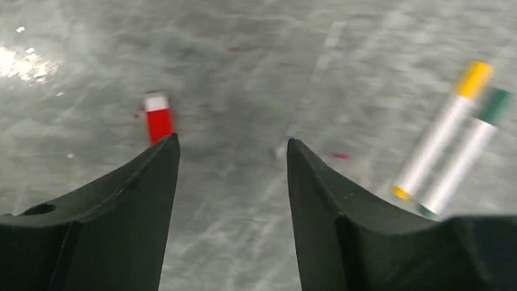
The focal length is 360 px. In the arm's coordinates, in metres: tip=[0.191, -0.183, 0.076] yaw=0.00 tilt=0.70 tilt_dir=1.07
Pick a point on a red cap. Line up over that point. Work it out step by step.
Red cap: at (159, 121)
Where the gripper would land: (193, 100)
Error right in the image: about -0.022 m
Error up in the image: about -0.007 m
Image right, in the arm's axes = (cos(yaw), sin(yaw)) = (cos(0.00), sin(0.00)) = (1.000, 0.000)
Image up, in the arm's axes = (-sin(yaw), cos(yaw)) = (0.000, 1.000)
Move = error right * image right + error up * image up = -0.022 * (1.000, 0.000) + (-0.007) * (0.000, 1.000) = (-0.022, -0.007) m
Goal = tip + move = (0.191, -0.183) + (-0.022, -0.007) = (0.169, -0.190) m
Distance to move = sqrt((-0.022)^2 + (-0.007)^2) = 0.023 m
Lined up before the move (within 0.02 m)? 0.023 >= 0.02, so no
